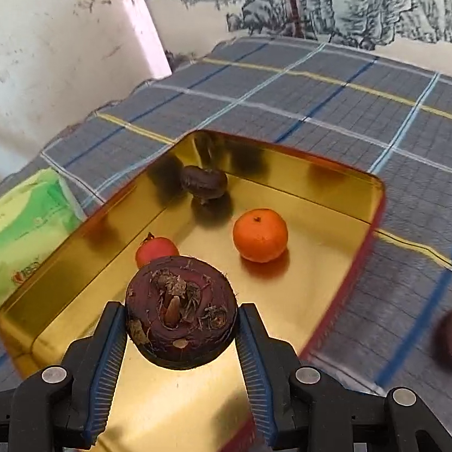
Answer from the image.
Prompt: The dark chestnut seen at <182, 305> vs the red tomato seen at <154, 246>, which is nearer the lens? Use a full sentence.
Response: From the camera's viewpoint, the closer of the dark chestnut seen at <182, 305> and the red tomato seen at <154, 246> is the dark chestnut.

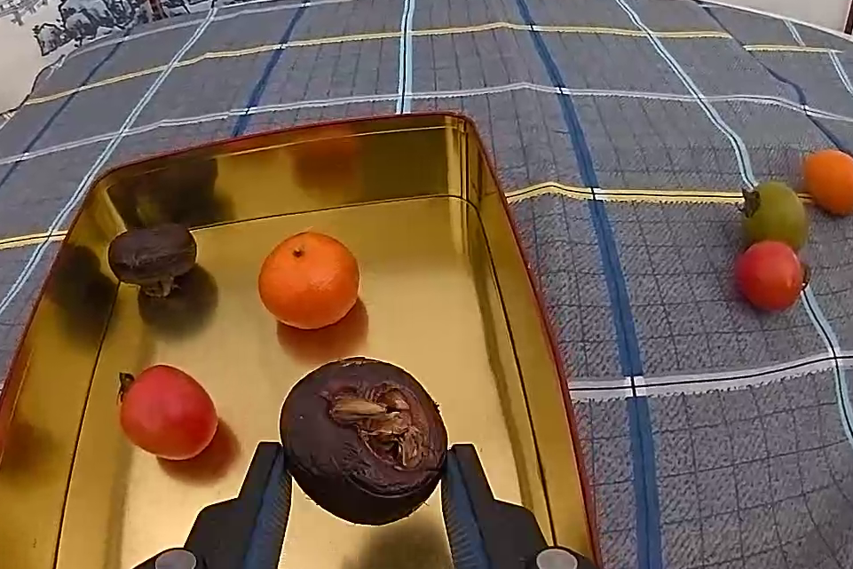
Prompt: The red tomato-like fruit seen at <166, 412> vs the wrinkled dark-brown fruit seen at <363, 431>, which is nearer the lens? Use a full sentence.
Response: From the camera's viewpoint, the closer of the red tomato-like fruit seen at <166, 412> and the wrinkled dark-brown fruit seen at <363, 431> is the wrinkled dark-brown fruit.

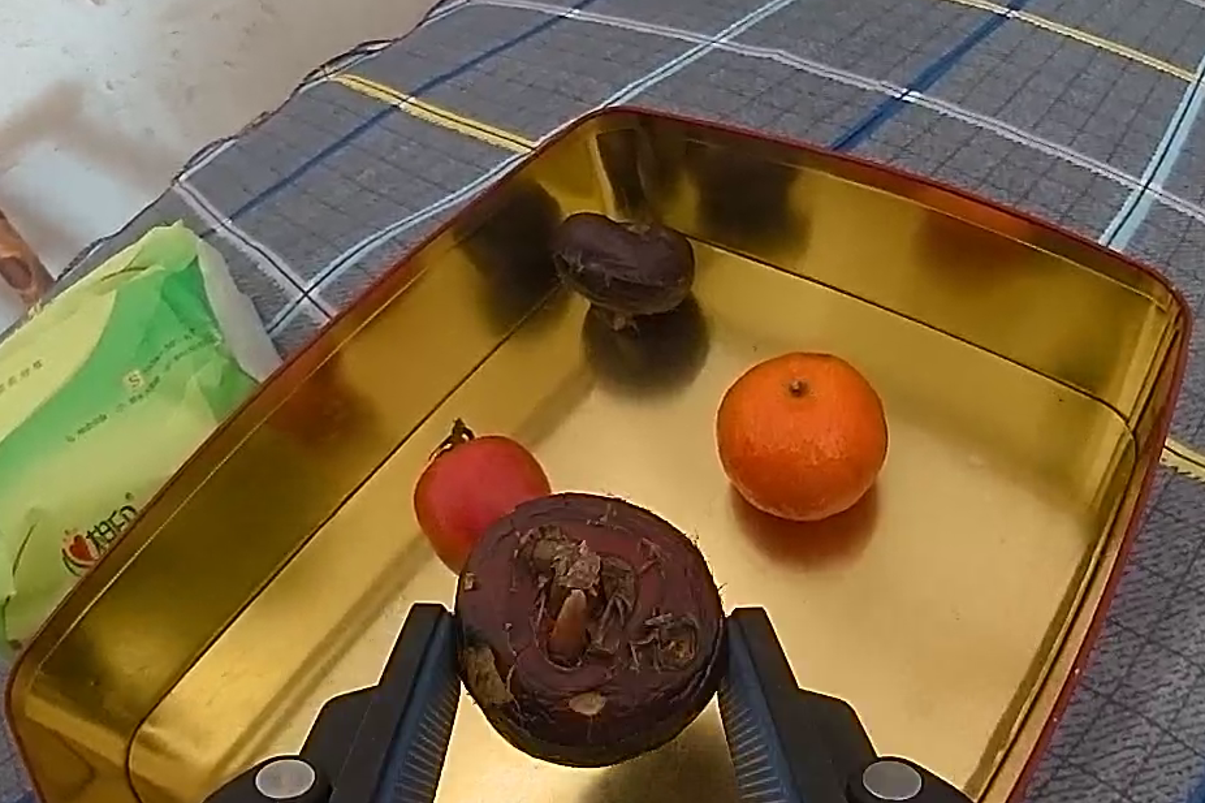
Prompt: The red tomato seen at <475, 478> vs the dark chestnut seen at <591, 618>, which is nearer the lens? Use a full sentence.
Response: From the camera's viewpoint, the closer of the red tomato seen at <475, 478> and the dark chestnut seen at <591, 618> is the dark chestnut.

